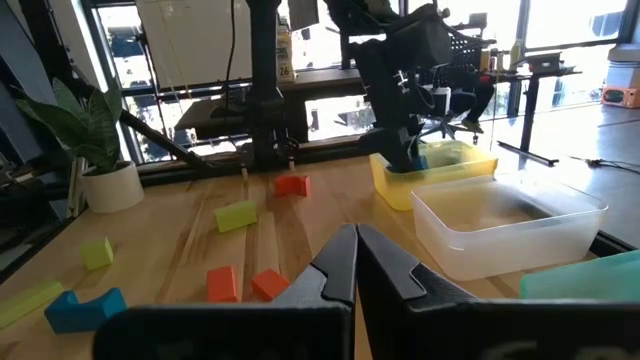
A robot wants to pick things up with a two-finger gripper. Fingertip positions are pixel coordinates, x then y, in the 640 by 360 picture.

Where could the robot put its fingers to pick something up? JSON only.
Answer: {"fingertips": [[72, 340], [91, 296]]}

